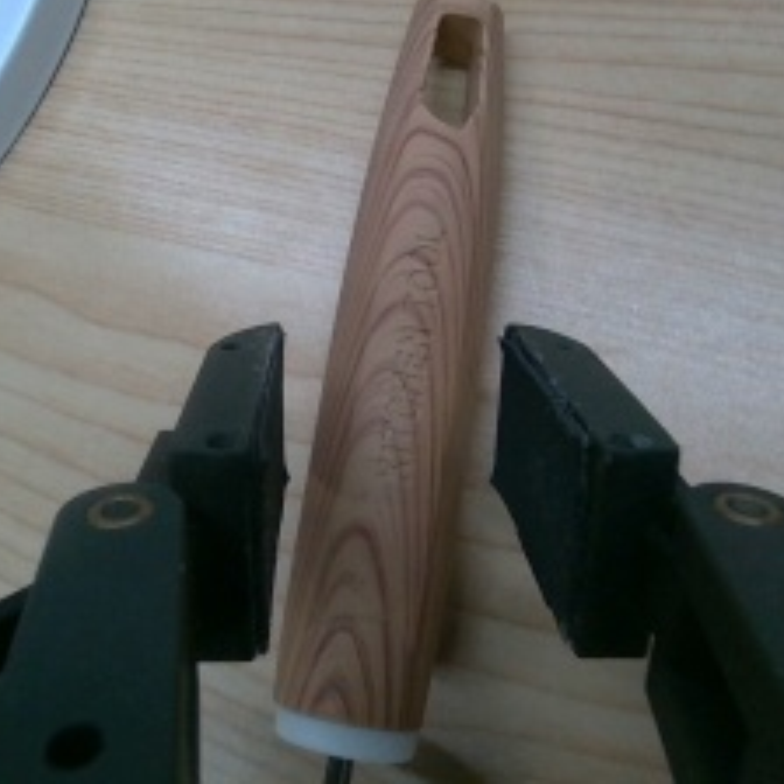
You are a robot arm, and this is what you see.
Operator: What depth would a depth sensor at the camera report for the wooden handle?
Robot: The distance from the camera to the wooden handle comes out to 111 mm.
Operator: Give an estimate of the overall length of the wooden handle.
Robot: The real-world length of the wooden handle comes to approximately 119 mm.
